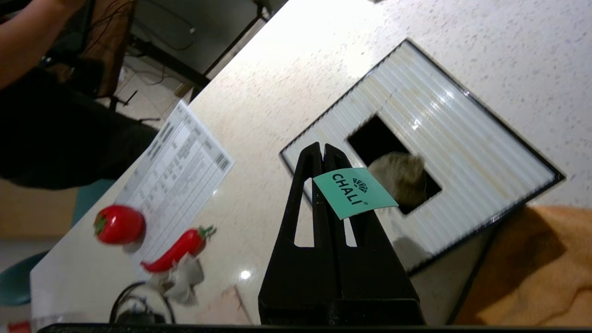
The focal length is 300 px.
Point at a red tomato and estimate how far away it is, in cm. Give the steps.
Position in the image: (119, 225)
Endpoints: (119, 205), (119, 245)
Size in the image = 245 - 205 = 40 px
Real size ~ 7.1 cm
Depth = focal length * real size / size in the image = 300 * 7.1 / 40 = 53.2 cm
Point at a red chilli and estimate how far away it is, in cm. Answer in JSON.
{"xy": [177, 244], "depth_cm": 47.2}
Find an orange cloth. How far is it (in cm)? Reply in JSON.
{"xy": [532, 268], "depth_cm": 25.7}
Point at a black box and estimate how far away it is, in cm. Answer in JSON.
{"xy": [466, 152], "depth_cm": 18.4}
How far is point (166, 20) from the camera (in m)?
1.577
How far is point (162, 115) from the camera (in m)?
1.980
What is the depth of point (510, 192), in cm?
16.9
